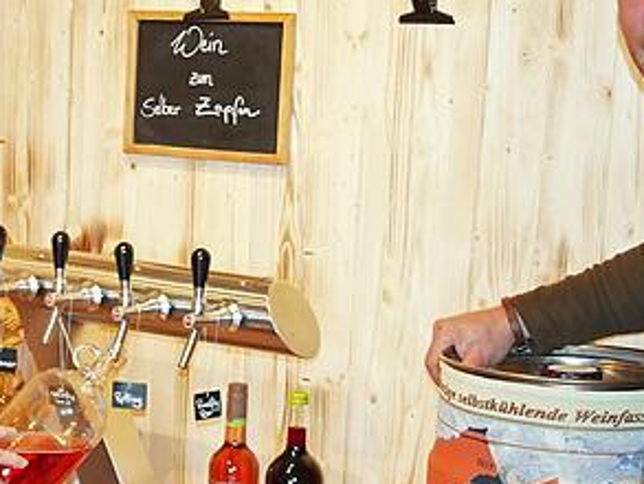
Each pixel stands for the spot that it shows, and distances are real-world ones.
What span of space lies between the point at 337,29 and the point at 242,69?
176 millimetres

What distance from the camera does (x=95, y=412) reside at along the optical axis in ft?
7.78

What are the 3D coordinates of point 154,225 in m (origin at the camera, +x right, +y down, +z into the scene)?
(-0.28, -0.03, 2.68)

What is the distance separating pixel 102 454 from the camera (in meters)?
2.41

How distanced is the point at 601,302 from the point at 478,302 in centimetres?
30

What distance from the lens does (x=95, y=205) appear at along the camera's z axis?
9.03ft

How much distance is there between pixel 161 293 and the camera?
2423mm

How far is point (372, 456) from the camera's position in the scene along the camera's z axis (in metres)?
2.47

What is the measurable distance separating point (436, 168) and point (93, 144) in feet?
2.17

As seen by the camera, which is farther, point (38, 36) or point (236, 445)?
point (38, 36)

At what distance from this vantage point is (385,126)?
243cm

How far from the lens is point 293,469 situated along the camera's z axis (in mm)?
2293

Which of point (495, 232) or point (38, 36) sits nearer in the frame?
point (495, 232)

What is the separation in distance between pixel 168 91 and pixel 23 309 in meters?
0.43

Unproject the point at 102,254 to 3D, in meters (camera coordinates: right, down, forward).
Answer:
(-0.37, 0.02, 2.75)

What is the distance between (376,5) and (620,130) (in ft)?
1.42

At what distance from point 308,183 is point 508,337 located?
1.68 feet

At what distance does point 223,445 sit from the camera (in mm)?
2421

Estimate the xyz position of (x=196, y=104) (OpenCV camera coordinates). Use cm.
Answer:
(-20, -22, 261)

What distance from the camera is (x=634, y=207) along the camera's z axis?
222 cm
